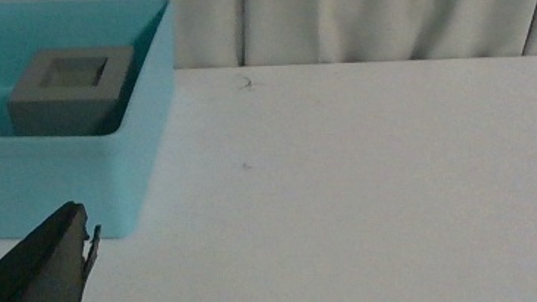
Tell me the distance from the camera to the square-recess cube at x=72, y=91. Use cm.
47.5cm

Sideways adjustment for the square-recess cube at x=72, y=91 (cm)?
left 15.5cm

